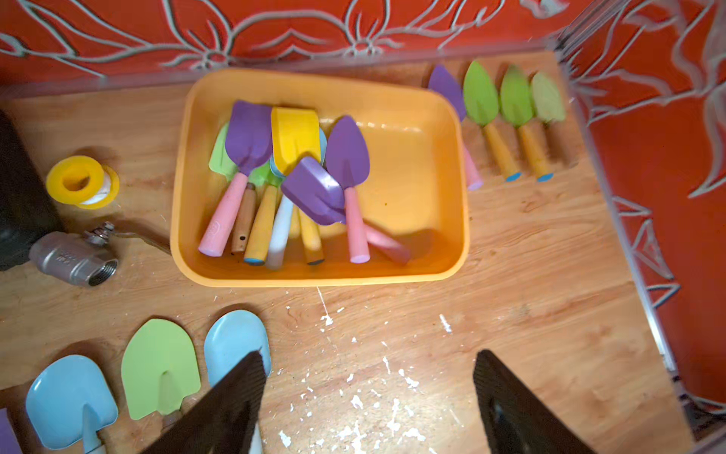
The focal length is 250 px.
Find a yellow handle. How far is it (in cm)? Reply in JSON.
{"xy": [503, 156], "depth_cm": 42.9}
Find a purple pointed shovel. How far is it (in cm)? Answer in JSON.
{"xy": [349, 164], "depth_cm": 37.2}
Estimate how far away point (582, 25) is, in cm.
52.1
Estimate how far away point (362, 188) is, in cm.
38.8
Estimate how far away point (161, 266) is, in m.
0.33
